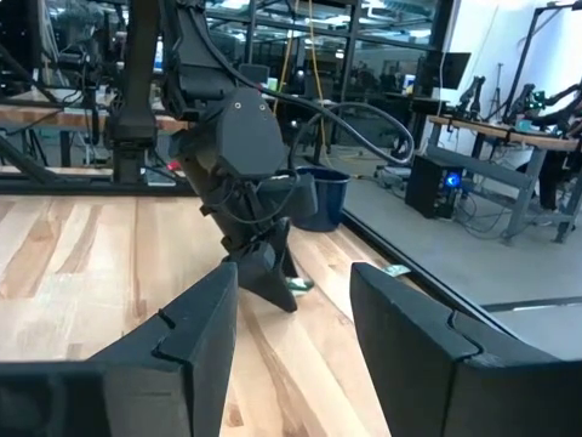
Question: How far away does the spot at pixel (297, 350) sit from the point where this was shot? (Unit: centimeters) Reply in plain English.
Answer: From the lens, the spot at pixel (297, 350) is about 37.4 centimeters away.

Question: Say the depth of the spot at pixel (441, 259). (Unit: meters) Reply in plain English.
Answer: The spot at pixel (441, 259) sits 2.650 meters from the camera.

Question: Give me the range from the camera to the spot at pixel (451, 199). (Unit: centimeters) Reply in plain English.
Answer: The spot at pixel (451, 199) appears at a camera distance of 344.6 centimeters.

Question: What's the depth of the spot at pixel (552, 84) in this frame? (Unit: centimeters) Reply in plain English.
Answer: From the viewpoint of this photo, the spot at pixel (552, 84) is 366.1 centimeters away.

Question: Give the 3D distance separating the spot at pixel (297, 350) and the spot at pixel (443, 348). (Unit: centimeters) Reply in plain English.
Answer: From the spot at pixel (297, 350) to the spot at pixel (443, 348) it is 32.5 centimeters.

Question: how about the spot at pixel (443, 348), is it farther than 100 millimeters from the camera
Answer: no

